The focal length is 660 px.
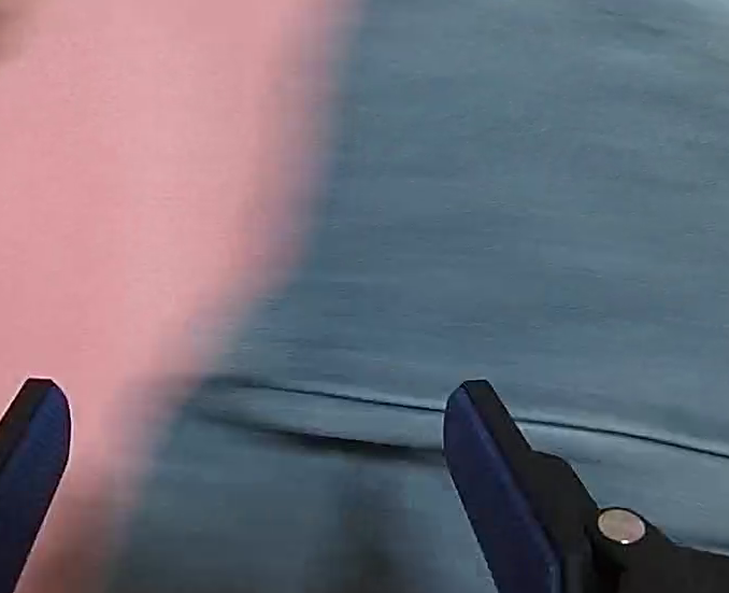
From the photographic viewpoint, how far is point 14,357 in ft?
0.690

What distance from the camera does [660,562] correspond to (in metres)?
0.074

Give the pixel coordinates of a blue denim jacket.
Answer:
[684, 160]

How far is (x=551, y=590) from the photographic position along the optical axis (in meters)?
0.076

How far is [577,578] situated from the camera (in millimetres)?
76

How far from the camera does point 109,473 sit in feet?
0.654

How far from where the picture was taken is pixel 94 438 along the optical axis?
203 mm
